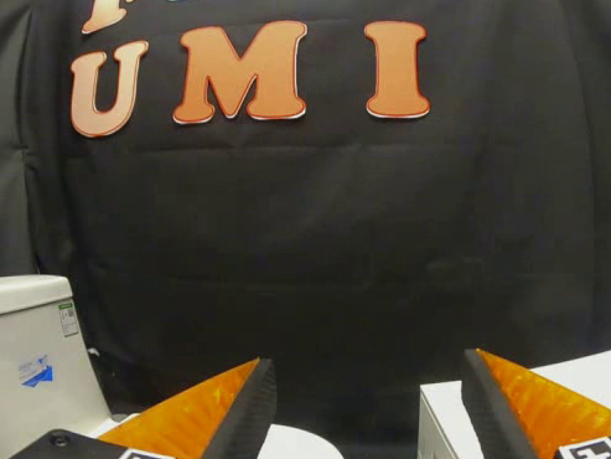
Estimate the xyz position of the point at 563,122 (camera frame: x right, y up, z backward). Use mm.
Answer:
(756, 354, -962)

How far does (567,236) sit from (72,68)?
189.7cm

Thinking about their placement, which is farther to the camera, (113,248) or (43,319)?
(113,248)

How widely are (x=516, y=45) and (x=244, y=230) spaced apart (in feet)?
3.47

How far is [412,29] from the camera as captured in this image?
1024mm

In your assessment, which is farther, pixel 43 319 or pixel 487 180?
pixel 487 180

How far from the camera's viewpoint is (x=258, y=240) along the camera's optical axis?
3.851 ft

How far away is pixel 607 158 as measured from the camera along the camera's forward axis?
3.006 ft

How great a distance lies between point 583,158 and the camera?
3.147 feet

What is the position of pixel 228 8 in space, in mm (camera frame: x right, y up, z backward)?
(-289, 827, -1121)

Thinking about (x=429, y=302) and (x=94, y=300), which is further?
(x=94, y=300)

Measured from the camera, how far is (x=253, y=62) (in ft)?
3.68

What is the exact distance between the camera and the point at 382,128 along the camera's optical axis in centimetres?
107.2

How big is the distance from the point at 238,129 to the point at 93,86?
0.67 meters

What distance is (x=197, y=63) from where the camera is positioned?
3.790 feet

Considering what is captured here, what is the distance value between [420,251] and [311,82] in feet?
2.11

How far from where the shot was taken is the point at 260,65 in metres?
1.12

